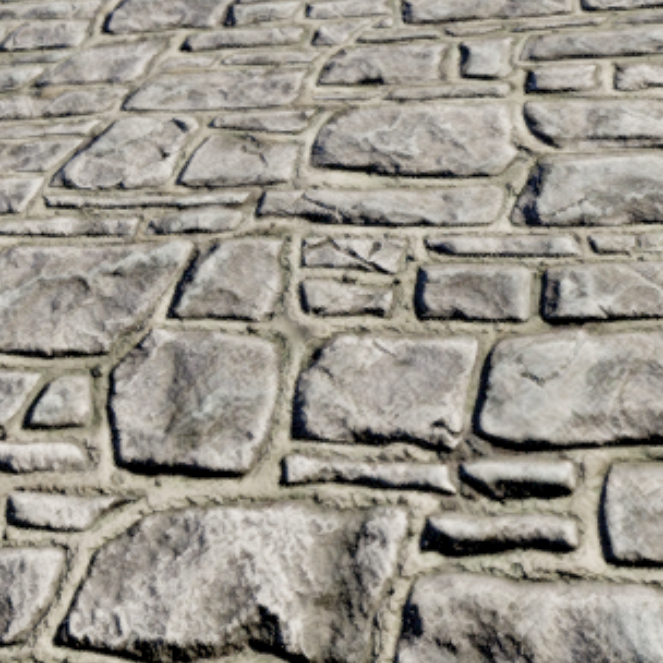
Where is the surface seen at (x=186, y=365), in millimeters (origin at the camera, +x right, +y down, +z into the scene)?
(-456, 97, 2423)

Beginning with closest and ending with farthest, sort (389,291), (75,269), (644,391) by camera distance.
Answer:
(644,391) → (389,291) → (75,269)

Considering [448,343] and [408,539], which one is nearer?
[408,539]

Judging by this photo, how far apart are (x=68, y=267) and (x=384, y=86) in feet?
5.30

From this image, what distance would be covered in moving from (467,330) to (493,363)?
0.52ft

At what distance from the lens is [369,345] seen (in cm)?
229

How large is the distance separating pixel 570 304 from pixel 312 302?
88cm

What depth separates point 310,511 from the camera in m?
1.98

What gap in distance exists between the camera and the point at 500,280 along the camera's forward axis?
7.64ft

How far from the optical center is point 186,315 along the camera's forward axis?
8.45 feet

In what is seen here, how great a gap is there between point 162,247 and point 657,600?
211 centimetres

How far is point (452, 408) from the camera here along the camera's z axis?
206 cm

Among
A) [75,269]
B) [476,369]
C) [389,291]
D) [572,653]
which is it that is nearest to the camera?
[572,653]

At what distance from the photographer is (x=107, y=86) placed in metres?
3.85

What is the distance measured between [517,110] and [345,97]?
85 centimetres

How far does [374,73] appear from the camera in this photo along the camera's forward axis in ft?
11.1

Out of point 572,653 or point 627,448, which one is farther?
point 627,448

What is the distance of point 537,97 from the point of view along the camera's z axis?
9.73ft

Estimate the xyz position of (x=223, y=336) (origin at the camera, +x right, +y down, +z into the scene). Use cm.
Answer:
(-35, 1, 247)

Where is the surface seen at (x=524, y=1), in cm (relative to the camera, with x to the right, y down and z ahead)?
(106, -182, 356)

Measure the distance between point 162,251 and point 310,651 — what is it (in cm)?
163

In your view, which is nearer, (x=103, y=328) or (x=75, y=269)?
(x=103, y=328)

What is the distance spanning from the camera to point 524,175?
2.64 meters
